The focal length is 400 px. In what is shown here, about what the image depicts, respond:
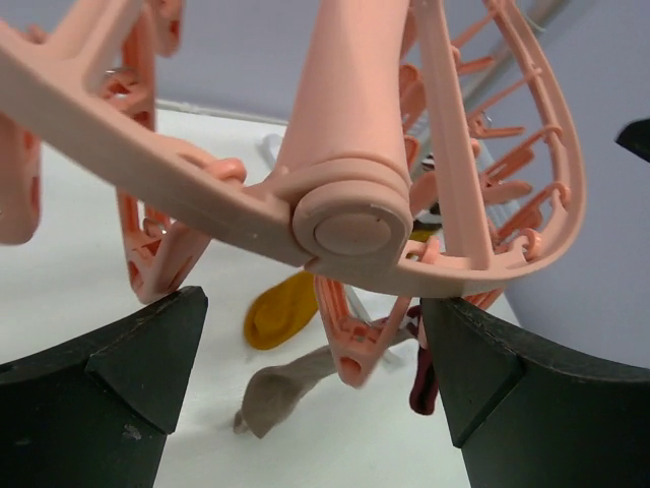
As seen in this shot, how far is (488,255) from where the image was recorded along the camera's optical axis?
4.91 inches

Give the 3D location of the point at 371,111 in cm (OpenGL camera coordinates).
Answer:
(1.1, 3.4, -9.6)

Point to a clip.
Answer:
(350, 341)

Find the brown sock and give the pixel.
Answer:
[278, 384]

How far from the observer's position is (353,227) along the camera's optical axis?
8.6cm

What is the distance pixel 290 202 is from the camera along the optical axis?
88mm

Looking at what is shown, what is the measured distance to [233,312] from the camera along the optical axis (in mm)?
440

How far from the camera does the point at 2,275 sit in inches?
13.67

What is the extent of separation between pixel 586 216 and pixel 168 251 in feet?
2.366

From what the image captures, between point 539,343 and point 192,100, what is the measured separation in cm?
58.4

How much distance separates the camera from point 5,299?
1.115 ft

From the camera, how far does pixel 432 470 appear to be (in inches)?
18.36

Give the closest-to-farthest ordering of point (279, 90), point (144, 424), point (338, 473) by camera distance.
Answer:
point (144, 424), point (338, 473), point (279, 90)

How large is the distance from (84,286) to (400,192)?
384 millimetres

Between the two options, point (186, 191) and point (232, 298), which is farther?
point (232, 298)

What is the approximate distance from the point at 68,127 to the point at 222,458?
36.6cm

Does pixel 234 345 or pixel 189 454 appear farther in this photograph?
pixel 234 345

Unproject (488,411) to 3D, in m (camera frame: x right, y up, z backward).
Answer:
(0.037, -0.037, -0.091)

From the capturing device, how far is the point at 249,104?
61.0 cm
